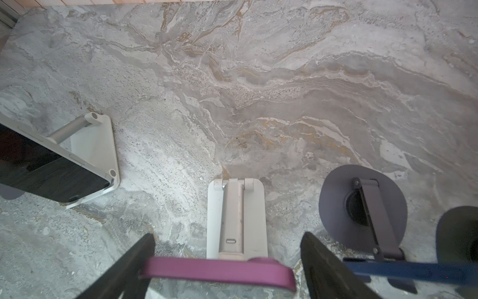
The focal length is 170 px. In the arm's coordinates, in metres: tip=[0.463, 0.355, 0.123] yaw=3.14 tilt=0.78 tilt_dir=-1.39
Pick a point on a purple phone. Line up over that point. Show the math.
Purple phone: pixel (219, 271)
Spot straight below the gripper: (225, 242)
Error right in the image ≈ 0.002 m
Error up in the image ≈ -0.005 m
Image right, in the arm's axes = (cos(yaw), sin(yaw)) = (cos(3.14), sin(3.14)) = (-1.000, 0.002)
Image up, in the arm's axes = (-sin(yaw), cos(yaw)) = (-0.002, -1.000)
Move = error right × image right + error up × image up = 0.002 × (-1.000, 0.002) + (-0.005) × (-0.002, -1.000) = (-0.002, 0.005) m
New position = tip + move = (0.463, 0.355) + (-0.002, 0.005) = (0.461, 0.360) m
Distance to move = √((-0.002)² + 0.005²) = 0.005 m
Lined up already (within 0.02 m)? 0.005 < 0.02, so yes
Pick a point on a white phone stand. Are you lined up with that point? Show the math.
White phone stand: pixel (236, 207)
Spot straight below the gripper: (225, 242)
Error right in the image ≈ -0.001 m
Error up in the image ≈ 0.016 m
Image right, in the arm's axes = (cos(yaw), sin(yaw)) = (cos(3.14), sin(3.14)) = (-1.000, 0.002)
Image up, in the arm's axes = (-sin(yaw), cos(yaw)) = (-0.002, -1.000)
Move = error right × image right + error up × image up = -0.001 × (-1.000, 0.002) + 0.016 × (-0.002, -1.000) = (0.001, -0.016) m
New position = tip + move = (0.463, 0.355) + (0.001, -0.016) = (0.464, 0.339) m
Distance to move = √(0.001² + (-0.016)²) = 0.016 m
Lined up (within 0.02 m)? 0.016 < 0.02, so yes
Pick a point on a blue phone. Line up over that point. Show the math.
Blue phone: pixel (408, 271)
Spot straight below the gripper: (225, 242)
Error right in the image ≈ 0.096 m
Error up in the image ≈ -0.013 m
Image right, in the arm's axes = (cos(yaw), sin(yaw)) = (cos(3.14), sin(3.14)) = (-1.000, 0.002)
Image up, in the arm's axes = (-sin(yaw), cos(yaw)) = (-0.002, -1.000)
Move = error right × image right + error up × image up = 0.096 × (-1.000, 0.002) + (-0.013) × (-0.002, -1.000) = (-0.096, 0.013) m
New position = tip + move = (0.463, 0.355) + (-0.096, 0.013) = (0.367, 0.368) m
Distance to move = √((-0.096)² + 0.013²) = 0.097 m
Lined up already (within 0.02 m)? 0.097 ≥ 0.02, so no
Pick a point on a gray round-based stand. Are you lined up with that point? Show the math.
Gray round-based stand: pixel (333, 204)
Spot straight below the gripper: (225, 242)
Error right in the image ≈ 0.102 m
Error up in the image ≈ 0.016 m
Image right, in the arm's axes = (cos(yaw), sin(yaw)) = (cos(3.14), sin(3.14)) = (-1.000, 0.002)
Image up, in the arm's axes = (-sin(yaw), cos(yaw)) = (-0.002, -1.000)
Move = error right × image right + error up × image up = 0.102 × (-1.000, 0.002) + 0.016 × (-0.002, -1.000) = (-0.102, -0.016) m
New position = tip + move = (0.463, 0.355) + (-0.102, -0.016) = (0.361, 0.339) m
Distance to move = √((-0.102)² + (-0.016)²) = 0.103 m
Lined up (within 0.02 m)? 0.103 ≥ 0.02, so no
